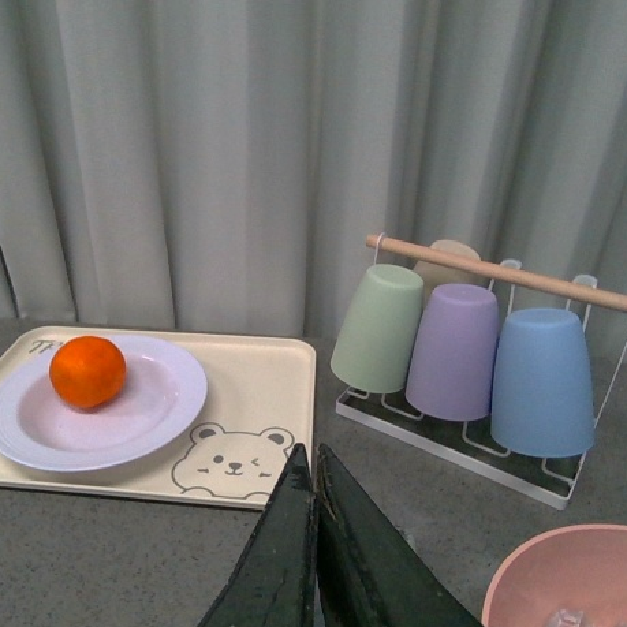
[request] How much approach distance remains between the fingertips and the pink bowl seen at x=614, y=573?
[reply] 13.8 centimetres
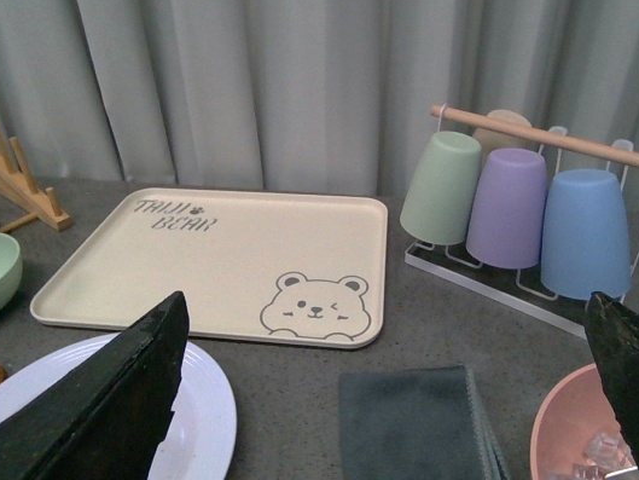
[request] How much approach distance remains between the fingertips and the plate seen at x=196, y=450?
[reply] 13.6 centimetres
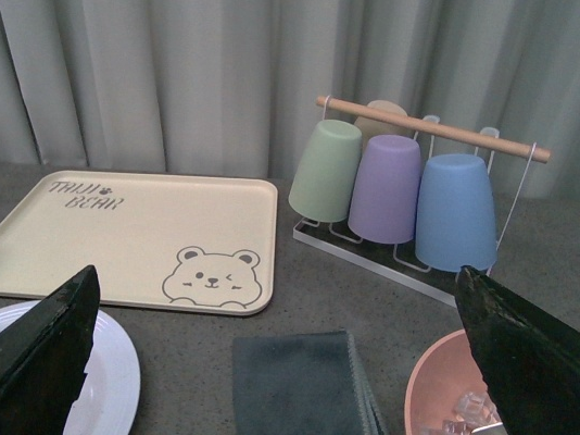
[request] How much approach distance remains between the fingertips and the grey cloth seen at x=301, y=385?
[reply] 16.3 centimetres
